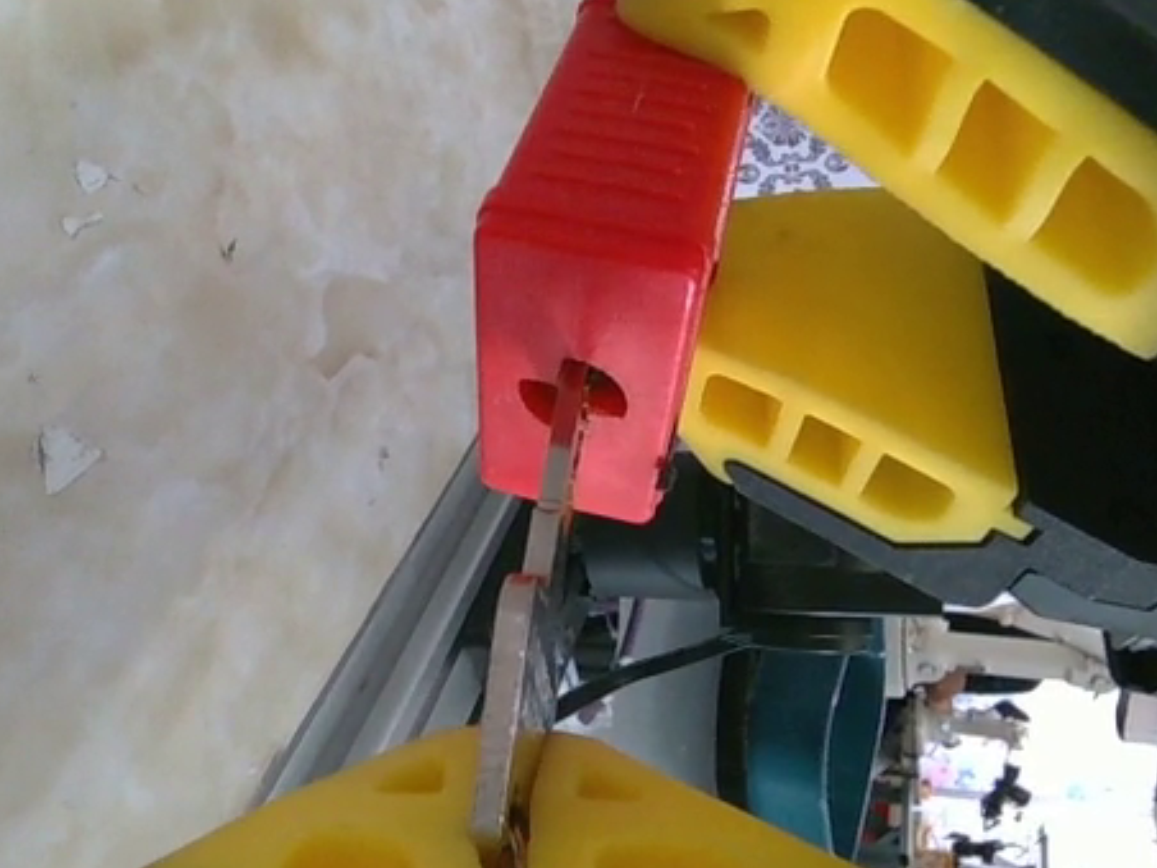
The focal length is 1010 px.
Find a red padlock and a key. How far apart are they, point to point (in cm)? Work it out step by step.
Red padlock: pixel (613, 234), depth ~ 8.5 cm
Key: pixel (518, 682), depth ~ 7.7 cm
Offset in the image plane ~ 3.7 cm
Depth offset = 8.5 - 7.7 = 0.8 cm
Distance = sqrt(offset in the image plane**2 + depth offset**2) = sqrt(3.7**2 + 0.8**2) = 3.8 cm
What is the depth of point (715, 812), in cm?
7.6
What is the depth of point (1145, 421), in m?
0.126
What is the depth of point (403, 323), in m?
0.319
